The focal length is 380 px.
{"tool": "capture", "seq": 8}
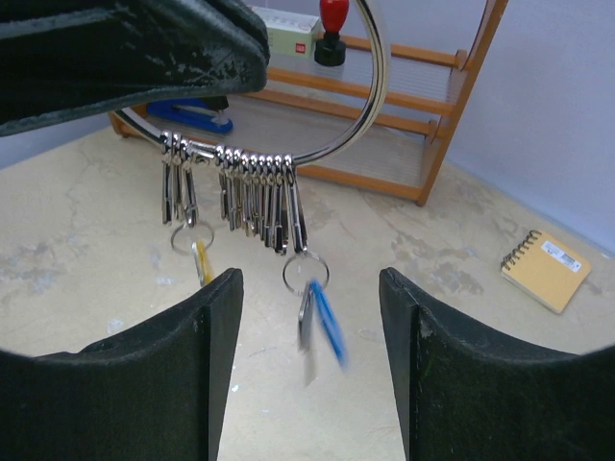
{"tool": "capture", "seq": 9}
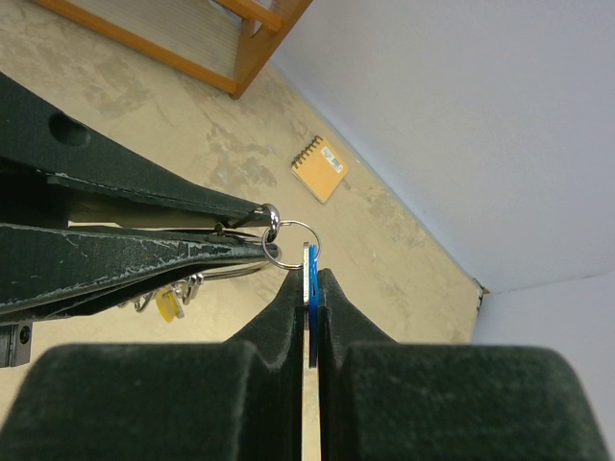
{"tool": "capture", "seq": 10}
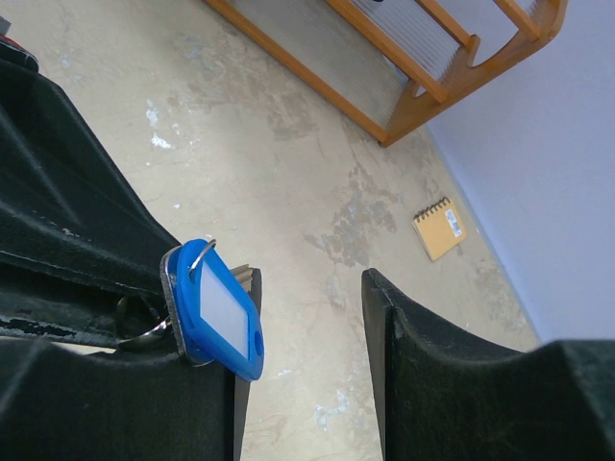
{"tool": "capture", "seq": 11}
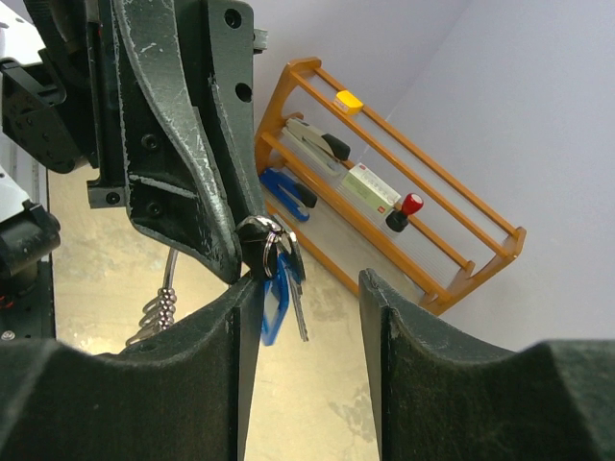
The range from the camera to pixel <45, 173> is 64.4 centimeters.
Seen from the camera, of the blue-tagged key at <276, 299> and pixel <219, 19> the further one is pixel <219, 19>.
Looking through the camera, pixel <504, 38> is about 74.7 centimeters away.
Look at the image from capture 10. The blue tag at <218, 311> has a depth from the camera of 9.1 centimeters.
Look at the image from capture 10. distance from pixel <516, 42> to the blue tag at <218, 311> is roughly 49.6 centimeters
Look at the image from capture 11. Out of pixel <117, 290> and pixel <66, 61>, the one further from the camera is pixel <117, 290>.
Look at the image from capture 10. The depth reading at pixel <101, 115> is 46.1 centimeters.
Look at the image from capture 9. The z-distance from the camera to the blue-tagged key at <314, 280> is 12.2 centimeters.
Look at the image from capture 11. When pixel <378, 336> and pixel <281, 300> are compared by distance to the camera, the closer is pixel <378, 336>.
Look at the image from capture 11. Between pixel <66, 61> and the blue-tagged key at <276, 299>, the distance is 19.6 centimeters.
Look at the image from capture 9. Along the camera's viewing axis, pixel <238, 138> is 57.5 centimeters out.
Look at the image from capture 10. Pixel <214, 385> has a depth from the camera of 8.3 centimeters.
